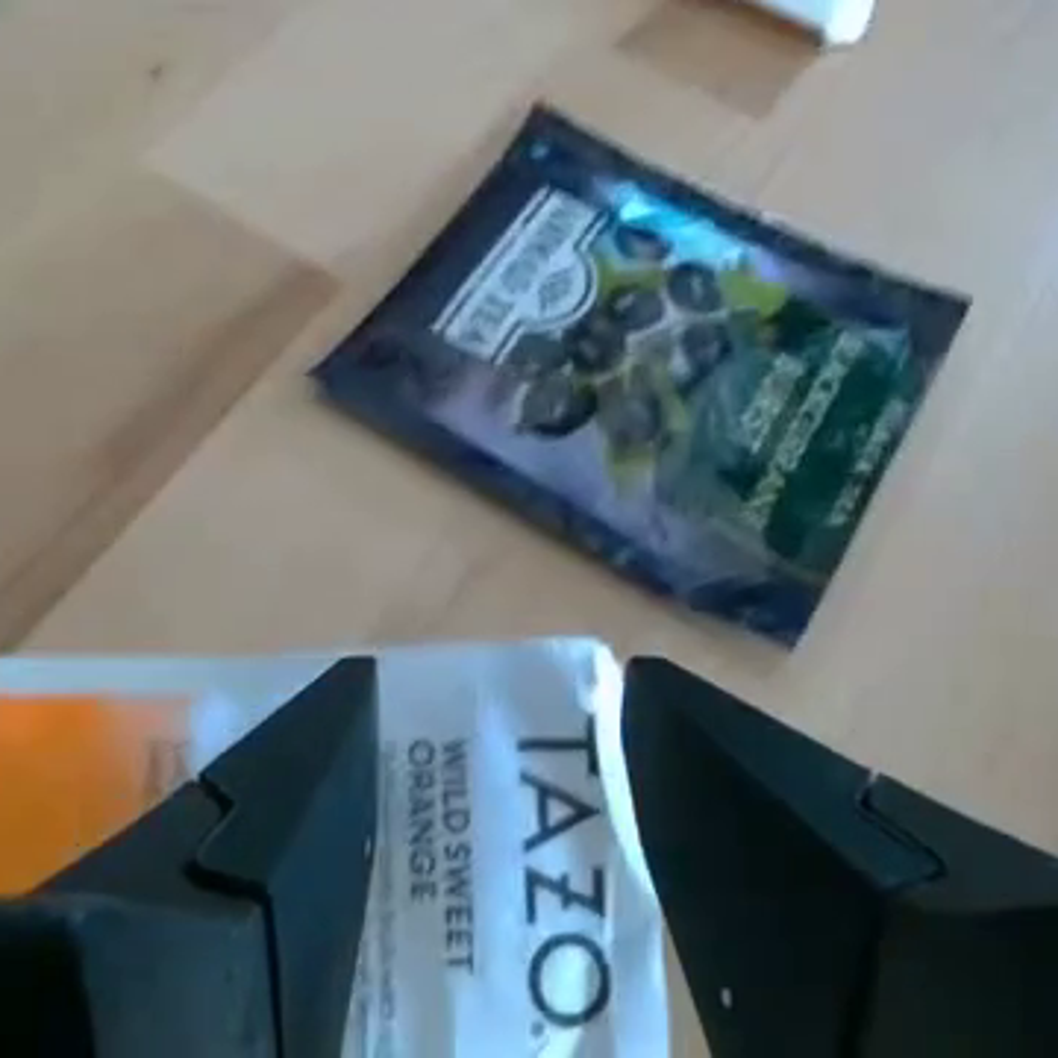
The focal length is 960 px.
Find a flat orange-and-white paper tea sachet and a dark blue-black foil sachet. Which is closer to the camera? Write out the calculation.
Flat orange-and-white paper tea sachet: at (480, 839), depth: about 11.1 cm
Dark blue-black foil sachet: at (662, 371), depth: about 14.0 cm
Depths: 11.1 < 14.0
Closer to the camera: flat orange-and-white paper tea sachet
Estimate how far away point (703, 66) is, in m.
0.169
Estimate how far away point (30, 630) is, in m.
0.126
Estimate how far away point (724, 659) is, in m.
0.125
